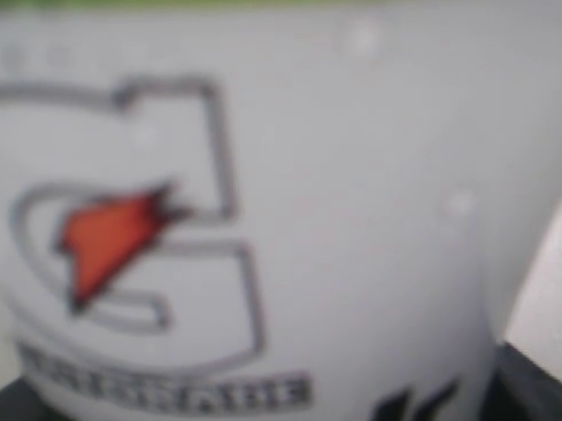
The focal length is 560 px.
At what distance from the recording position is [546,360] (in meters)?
0.179

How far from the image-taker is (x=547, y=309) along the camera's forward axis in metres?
0.196

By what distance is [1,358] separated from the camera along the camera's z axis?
0.217 meters

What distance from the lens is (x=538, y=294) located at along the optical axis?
0.202 meters
